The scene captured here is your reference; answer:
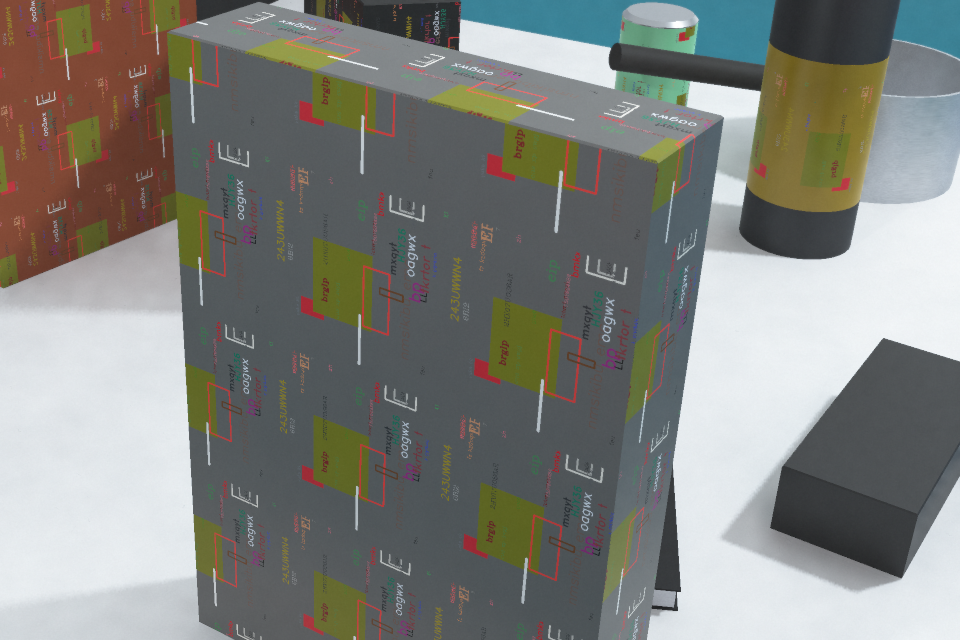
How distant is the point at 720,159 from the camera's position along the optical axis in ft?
4.055

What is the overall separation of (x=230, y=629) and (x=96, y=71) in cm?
45.9

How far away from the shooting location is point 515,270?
48.3cm

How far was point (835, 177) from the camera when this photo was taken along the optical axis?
1031 millimetres

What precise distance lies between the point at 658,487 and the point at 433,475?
0.088 m

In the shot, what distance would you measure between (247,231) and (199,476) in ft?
0.442

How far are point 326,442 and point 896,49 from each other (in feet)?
2.871

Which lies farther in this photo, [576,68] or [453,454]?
[576,68]

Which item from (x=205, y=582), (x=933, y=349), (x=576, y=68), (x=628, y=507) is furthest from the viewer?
(x=576, y=68)

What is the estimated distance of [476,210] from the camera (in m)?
0.482

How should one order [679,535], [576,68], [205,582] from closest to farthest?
[205,582] < [679,535] < [576,68]

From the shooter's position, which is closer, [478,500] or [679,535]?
[478,500]

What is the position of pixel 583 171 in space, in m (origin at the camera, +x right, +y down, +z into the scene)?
(0.034, -0.049, 0.452)

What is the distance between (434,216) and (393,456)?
0.110 metres

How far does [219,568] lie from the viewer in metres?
0.641

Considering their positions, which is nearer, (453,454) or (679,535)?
(453,454)

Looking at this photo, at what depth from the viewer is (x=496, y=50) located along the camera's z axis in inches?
58.16

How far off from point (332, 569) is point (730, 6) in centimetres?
381.8

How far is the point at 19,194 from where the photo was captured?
0.934 m

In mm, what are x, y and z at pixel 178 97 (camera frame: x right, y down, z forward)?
(-117, -86, 537)

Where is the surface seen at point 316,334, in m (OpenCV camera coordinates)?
(-0.065, 0.006, 0.547)

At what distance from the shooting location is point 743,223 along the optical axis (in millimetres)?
1090

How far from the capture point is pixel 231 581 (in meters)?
0.640
